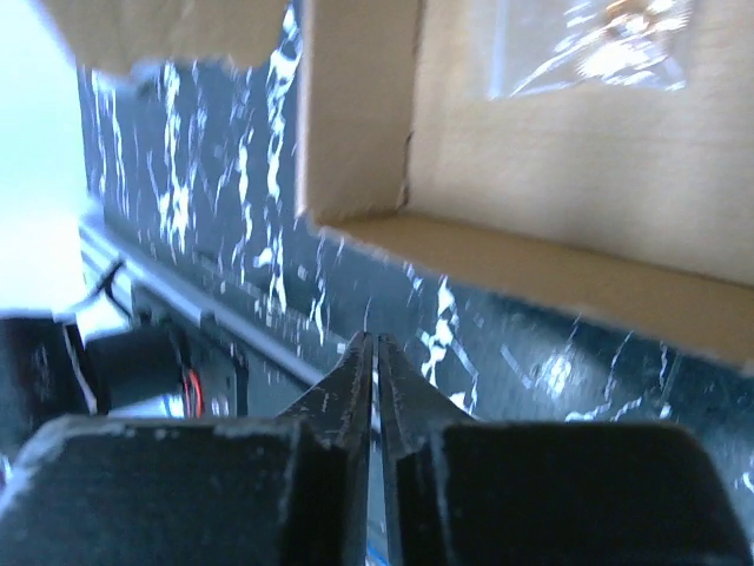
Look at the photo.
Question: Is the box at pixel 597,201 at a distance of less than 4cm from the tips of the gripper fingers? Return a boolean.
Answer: false

